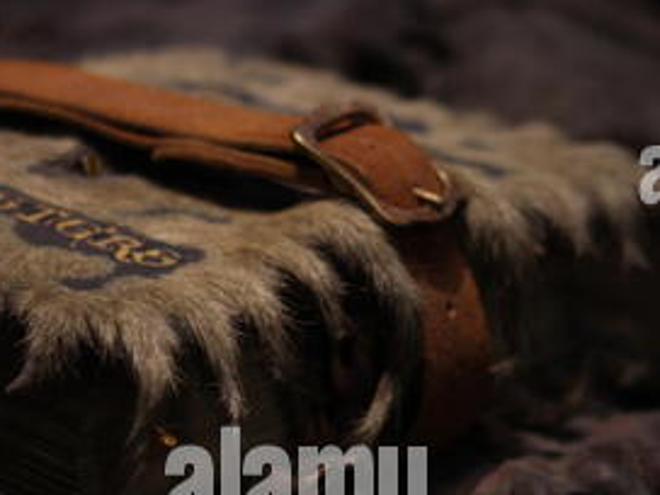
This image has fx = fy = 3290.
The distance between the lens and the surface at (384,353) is 93.6 cm.
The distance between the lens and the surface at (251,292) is 90.0 cm.
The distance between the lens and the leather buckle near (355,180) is 95.0 cm.
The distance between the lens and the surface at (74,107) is 103.2 cm.
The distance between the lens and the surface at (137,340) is 86.3 cm.
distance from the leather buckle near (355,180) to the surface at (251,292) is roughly 6.8 cm
